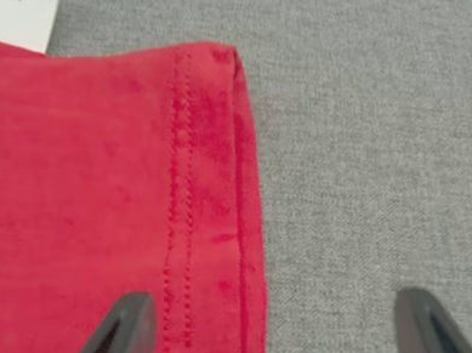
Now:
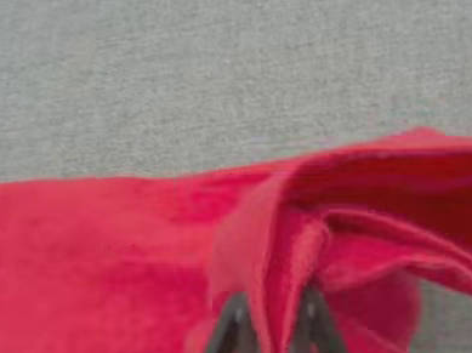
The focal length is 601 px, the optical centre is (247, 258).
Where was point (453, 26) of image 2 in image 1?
[436, 219]
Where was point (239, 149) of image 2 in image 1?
hidden
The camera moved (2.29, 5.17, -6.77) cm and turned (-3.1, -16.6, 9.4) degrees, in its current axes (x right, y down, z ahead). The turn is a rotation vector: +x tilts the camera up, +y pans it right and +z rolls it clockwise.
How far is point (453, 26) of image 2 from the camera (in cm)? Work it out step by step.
Same point in image 1: (436, 219)
Lens distortion: small
With the camera's turn undone = (436, 219) rotated by (3.1, 16.6, -9.4) degrees = (641, 127)
Disparity in x = 641 - 453 = 188 px
Pixels from centre = 641 - 247 = 394 px
Depth = (focal length * move right - pixels from centre * move ahead) / disparity = (601 * 2.29 - 394 * (-6.77)) / 188 = (1376.29 - (-2667.38)) / 188 = 4043.67 / 188 = 21.5 cm
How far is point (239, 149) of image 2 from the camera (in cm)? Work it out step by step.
Same point in image 1: hidden, so can't triangulate
Estimated depth ≈ 20.9 cm
